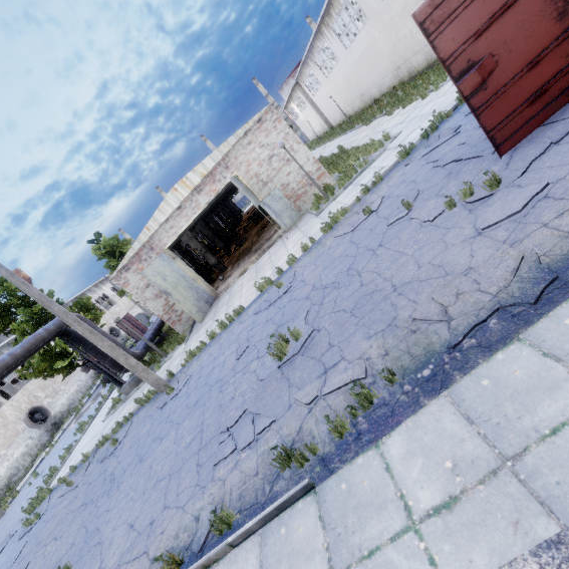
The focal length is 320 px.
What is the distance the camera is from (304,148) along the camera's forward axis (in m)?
16.8

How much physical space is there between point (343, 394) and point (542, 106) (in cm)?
647

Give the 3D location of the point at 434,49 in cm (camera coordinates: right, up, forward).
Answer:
(258, 406, 577)

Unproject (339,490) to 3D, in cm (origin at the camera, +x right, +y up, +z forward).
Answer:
(65, -245, 375)

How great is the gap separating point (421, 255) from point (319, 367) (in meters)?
2.87

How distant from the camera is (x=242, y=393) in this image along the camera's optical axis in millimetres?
7390

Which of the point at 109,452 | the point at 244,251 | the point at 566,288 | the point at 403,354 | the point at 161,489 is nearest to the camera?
the point at 566,288

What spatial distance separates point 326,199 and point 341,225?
468 cm

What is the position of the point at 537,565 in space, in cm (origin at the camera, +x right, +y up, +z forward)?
(175, -195, 219)

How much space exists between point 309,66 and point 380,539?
42927mm

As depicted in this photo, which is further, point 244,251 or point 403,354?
point 244,251

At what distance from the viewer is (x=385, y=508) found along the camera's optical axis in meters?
3.22

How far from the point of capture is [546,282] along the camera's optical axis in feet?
12.2

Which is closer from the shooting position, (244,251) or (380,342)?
(380,342)

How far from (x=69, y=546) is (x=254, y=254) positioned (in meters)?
15.0

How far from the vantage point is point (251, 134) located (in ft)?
53.8

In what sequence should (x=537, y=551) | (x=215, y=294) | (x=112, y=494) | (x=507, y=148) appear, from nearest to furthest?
(x=537, y=551), (x=507, y=148), (x=112, y=494), (x=215, y=294)

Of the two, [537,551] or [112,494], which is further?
[112,494]

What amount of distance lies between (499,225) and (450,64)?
10.2 feet

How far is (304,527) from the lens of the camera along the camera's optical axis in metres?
3.72

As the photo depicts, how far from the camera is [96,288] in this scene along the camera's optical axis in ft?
172

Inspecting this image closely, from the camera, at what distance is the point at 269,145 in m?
16.6

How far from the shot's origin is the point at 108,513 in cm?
811
